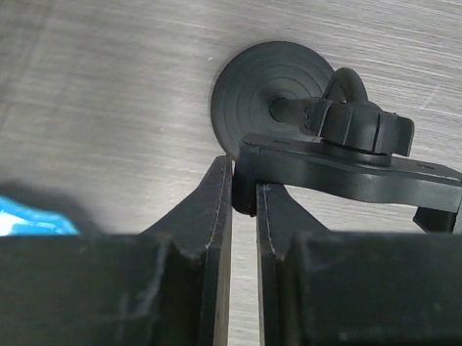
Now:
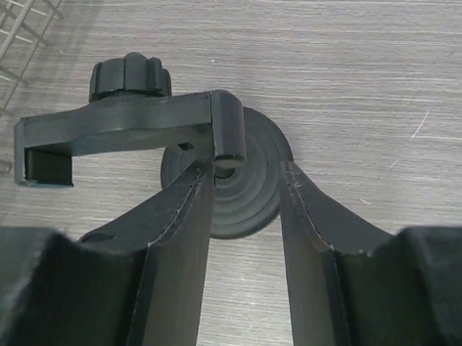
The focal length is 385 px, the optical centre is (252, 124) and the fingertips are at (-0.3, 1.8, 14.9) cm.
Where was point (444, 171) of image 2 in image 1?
[439, 143]
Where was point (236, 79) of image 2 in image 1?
[263, 23]
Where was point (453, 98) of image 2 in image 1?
out of view
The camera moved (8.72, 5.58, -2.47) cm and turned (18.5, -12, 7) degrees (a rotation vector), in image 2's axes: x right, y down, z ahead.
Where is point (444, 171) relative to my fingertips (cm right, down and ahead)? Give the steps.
Same point in image 1: (439, 143)
Lens distortion: small
Without the rotation = (439, 143) rotated by (-18.5, 12, -7) degrees = (580, 252)
Disparity in x = 580 - 444 = 136 px
Pixels from centre = 580 - 252 = 328 px
Depth = (focal length × move right - pixels from centre × move ahead) / disparity = (385 × 8.72 - 328 × (-2.47)) / 136 = (3357.2 - (-810.16)) / 136 = 4167.36 / 136 = 30.6 cm
Right of the camera ≈ 15.4 cm
Down from the camera ≈ 3.8 cm
Offset = (right, down, depth) - fingertips = (15.4, 3.8, 30.6) - (-0.3, 1.8, 14.9) = (15.7, 2.0, 15.7) cm
Between the fingers? no
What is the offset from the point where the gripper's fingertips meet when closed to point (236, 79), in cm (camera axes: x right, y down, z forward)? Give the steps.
Same point in image 1: (263, 23)
Lens distortion: small
Without the rotation = (263, 23) rotated by (-18.5, 12, -7) degrees = (339, 143)
Disparity in x = 339 - 236 = 103 px
Pixels from centre = 339 - 252 = 87 px
Depth = (focal length × move right - pixels from centre × move ahead) / disparity = (385 × 8.72 - 87 × (-2.47)) / 103 = (3357.2 - (-214.89)) / 103 = 3572.09 / 103 = 34.7 cm
Right of the camera = (x - centre x) × depth / focal length = (236 - 252) × 34.7 / 385 = -1.4 cm
Down from the camera = (y - centre y) × depth / focal length = (79 - 124) × 34.7 / 385 = -4.1 cm
Offset = (right, down, depth) - fingertips = (-1.4, -4.1, 34.7) - (-0.3, 1.8, 14.9) = (-1.1, -5.9, 19.8) cm
Between the fingers? no
